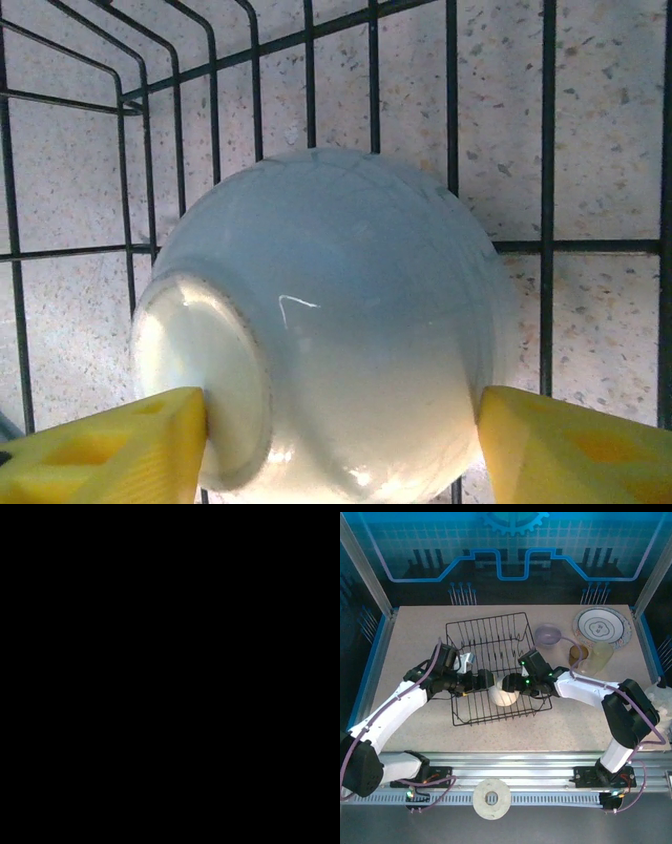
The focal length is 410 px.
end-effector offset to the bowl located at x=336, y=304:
Left 2 millimeters, up 28 millimeters and back 0 millimeters.
